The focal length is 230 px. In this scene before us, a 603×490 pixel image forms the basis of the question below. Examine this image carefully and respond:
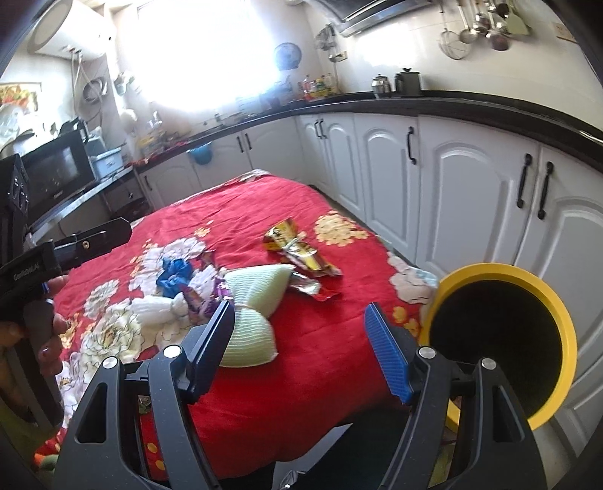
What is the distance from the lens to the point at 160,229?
0.53 metres

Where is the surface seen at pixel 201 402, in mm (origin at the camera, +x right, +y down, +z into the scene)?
(-94, 148, 170)

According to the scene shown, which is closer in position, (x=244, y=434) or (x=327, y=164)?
(x=244, y=434)

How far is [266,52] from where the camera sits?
160.0 cm

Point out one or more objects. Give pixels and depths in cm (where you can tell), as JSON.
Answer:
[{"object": "gold-red wrapper", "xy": [298, 249], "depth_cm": 30.6}, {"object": "yellow-rimmed bin", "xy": [528, 275]}]

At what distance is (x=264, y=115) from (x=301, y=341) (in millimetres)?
1887

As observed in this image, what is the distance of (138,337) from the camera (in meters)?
0.24

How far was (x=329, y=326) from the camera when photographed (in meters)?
0.22

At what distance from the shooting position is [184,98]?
1.61 metres

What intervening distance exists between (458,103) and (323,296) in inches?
21.52

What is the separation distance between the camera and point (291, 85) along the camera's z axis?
1795 mm

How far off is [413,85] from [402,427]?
1393 mm

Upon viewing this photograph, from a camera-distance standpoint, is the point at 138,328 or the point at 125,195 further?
the point at 125,195

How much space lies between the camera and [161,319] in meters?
0.25

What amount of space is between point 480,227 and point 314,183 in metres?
1.45

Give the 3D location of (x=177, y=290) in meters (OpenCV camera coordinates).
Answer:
(-0.172, 0.059, 0.288)

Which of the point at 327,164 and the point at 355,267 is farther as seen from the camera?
the point at 327,164

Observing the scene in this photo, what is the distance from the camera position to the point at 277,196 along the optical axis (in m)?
0.50
